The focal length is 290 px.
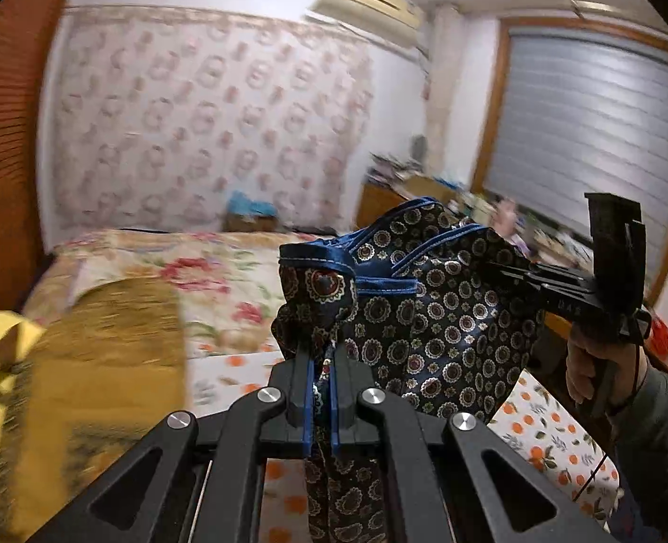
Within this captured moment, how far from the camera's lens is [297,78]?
160.0 centimetres

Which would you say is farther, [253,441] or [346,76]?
[346,76]

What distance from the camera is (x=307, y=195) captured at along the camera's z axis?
6.634 ft

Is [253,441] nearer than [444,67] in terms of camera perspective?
Yes

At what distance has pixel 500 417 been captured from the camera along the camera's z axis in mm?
317

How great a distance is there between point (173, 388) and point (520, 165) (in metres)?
1.997

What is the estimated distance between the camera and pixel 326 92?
5.653 feet

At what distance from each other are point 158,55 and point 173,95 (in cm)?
30.0

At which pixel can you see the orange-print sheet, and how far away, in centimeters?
(547, 428), 29.8 centimeters

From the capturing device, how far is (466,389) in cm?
16.5

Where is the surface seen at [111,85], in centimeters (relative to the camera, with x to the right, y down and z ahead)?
(-130.7, -110.6, 108.1)

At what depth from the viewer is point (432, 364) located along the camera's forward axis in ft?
0.547

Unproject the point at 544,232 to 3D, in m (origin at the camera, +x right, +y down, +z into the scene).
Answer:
(1.265, -0.225, 1.409)

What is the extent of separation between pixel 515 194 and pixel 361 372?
1936mm

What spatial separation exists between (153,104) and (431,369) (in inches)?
75.02

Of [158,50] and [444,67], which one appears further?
[444,67]

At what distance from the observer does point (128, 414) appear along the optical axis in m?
0.167

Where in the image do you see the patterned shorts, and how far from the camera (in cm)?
(443,328), 17.9 cm

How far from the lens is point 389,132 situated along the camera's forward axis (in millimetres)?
2074
